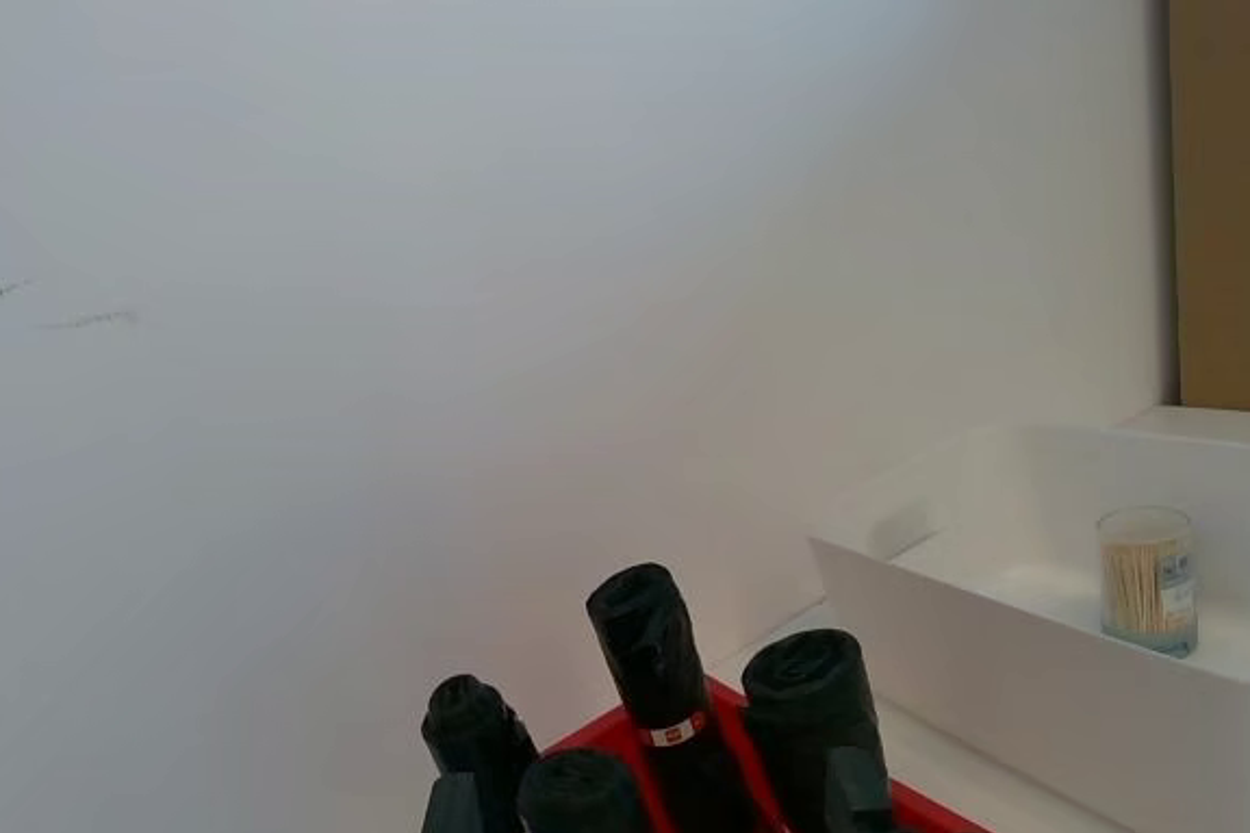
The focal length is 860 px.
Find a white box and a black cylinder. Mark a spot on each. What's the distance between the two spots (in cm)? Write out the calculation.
White box: at (958, 562), depth ≈ 61.2 cm
Black cylinder: at (641, 619), depth ≈ 39.5 cm
Difference across the image ≈ 23.3 cm
Depth difference = 61.2 − 39.5 = 21.7 cm
Straight-line distance = √(difference across the image² + depth difference²) = √(23.3² + 21.7²) = 31.8 cm
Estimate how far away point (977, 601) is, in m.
0.409
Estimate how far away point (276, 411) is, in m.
0.466
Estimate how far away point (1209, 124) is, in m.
0.734
